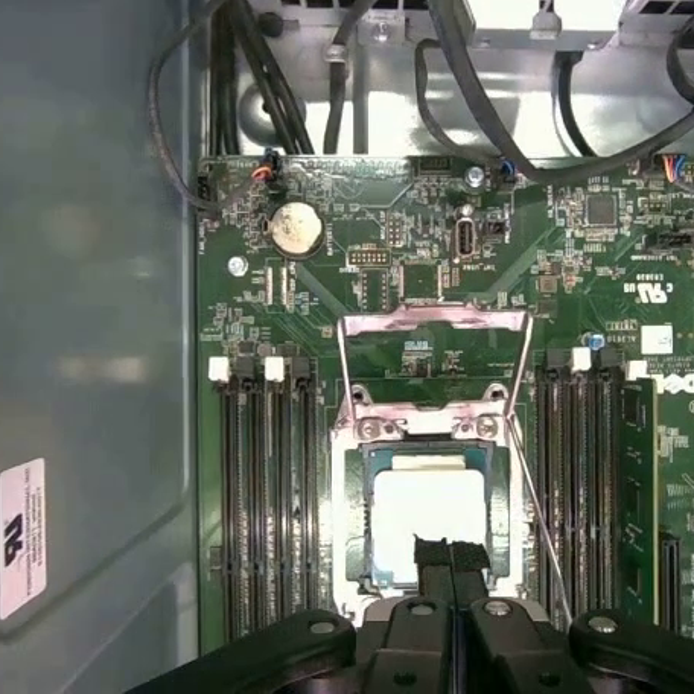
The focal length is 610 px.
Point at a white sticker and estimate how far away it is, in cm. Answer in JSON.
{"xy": [23, 580], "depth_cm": 12.9}
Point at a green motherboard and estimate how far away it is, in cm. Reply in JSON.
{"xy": [627, 324], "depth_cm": 24.8}
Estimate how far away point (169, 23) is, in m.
0.22
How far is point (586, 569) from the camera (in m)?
0.24
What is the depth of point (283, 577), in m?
0.24
